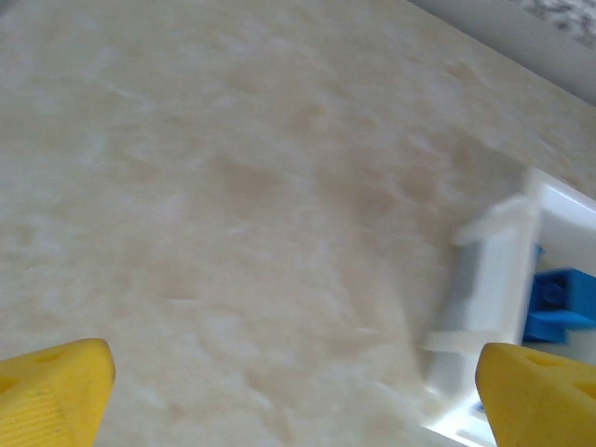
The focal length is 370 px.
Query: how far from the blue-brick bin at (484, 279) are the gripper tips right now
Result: around 21.3 centimetres
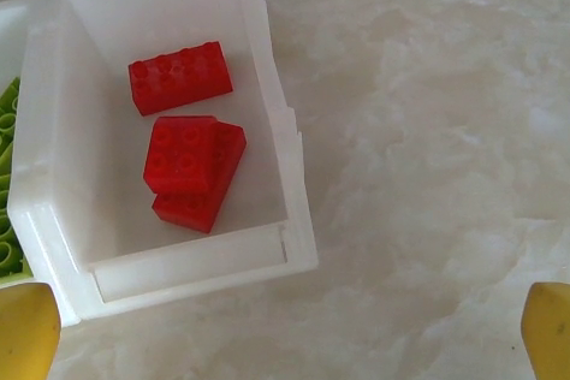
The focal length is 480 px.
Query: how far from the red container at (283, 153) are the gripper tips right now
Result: around 12.4 centimetres
